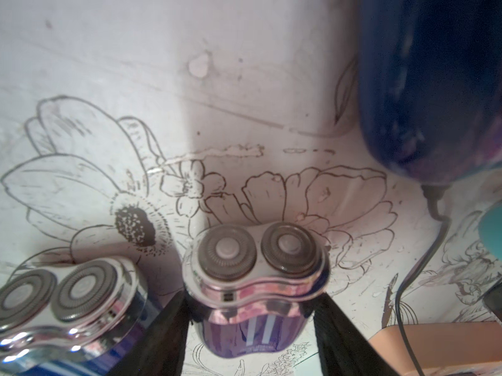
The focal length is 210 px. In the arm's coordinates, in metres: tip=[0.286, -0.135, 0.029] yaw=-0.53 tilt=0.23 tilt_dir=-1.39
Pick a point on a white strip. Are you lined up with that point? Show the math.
White strip: pixel (270, 320)
Where the gripper would land: (253, 303)
Error right in the image: about 0.004 m
Error up in the image: about 0.017 m (measured parallel to the ground, though from here the point appears below the landing spot)
Image right, in the arm's axes = (cos(yaw), sin(yaw)) = (cos(-0.53), sin(-0.53)) = (0.863, -0.506)
Image up, in the arm's axes = (-sin(yaw), cos(yaw)) = (0.506, 0.863)
Move = error right * image right + error up * image up = 0.004 * (0.863, -0.506) + 0.017 * (0.506, 0.863) = (0.012, 0.013) m
Goal = tip + move = (0.286, -0.135) + (0.012, 0.013) = (0.298, -0.122) m
Length of the move = sqrt(0.012^2 + 0.013^2) = 0.018 m
Lined up (within 0.02 m)? 0.018 < 0.02, so yes
